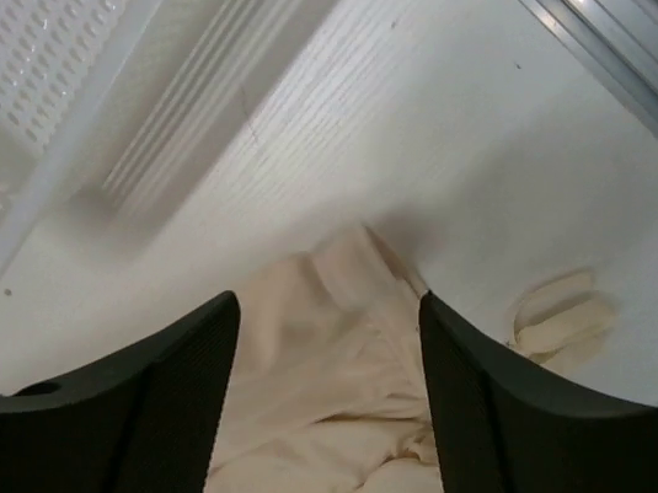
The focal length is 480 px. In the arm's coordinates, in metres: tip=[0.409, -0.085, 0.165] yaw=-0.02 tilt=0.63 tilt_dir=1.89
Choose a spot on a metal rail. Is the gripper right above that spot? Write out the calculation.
Metal rail: pixel (593, 20)
Going straight down, the gripper lands at: (396, 203)
Gap right in the picture ~ 0.096 m
Gap up in the picture ~ 0.100 m
Picture right, in the arm's axes = (cos(yaw), sin(yaw)) = (cos(-0.02), sin(-0.02)) = (1.000, -0.020)
Picture up, in the arm's axes = (-sin(yaw), cos(yaw)) = (0.020, 1.000)
Move = gap right * picture right + gap up * picture up = 0.096 * (1.000, -0.020) + 0.100 * (0.020, 1.000) = (0.098, 0.098) m
Goal = tip + move = (0.409, -0.085) + (0.098, 0.098) = (0.507, 0.013) m
Length of the move = sqrt(0.098**2 + 0.098**2) = 0.139 m
Lined up (within 0.02 m)? 0.139 >= 0.02, so no
